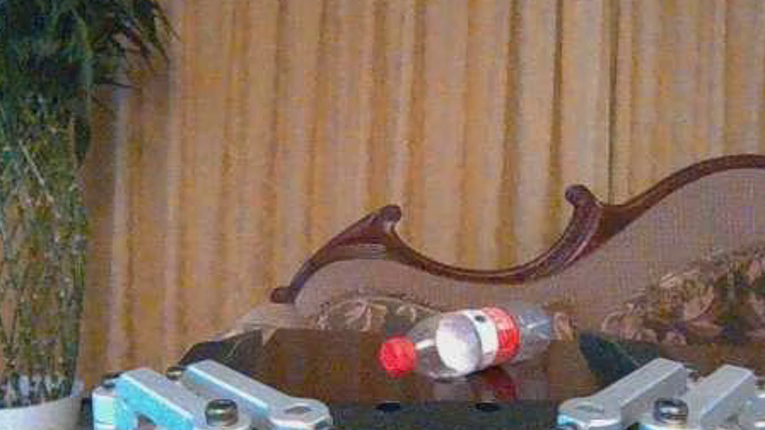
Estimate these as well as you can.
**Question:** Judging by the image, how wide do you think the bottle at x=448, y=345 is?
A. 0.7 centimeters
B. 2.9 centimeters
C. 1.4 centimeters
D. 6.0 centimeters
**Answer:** D. 6.0 centimeters

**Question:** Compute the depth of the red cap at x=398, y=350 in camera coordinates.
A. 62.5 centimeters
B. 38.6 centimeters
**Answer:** A. 62.5 centimeters

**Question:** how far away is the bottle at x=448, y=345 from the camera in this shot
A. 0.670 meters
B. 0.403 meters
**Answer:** A. 0.670 meters

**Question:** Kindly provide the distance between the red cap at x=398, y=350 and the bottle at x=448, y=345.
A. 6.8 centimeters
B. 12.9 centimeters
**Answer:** A. 6.8 centimeters

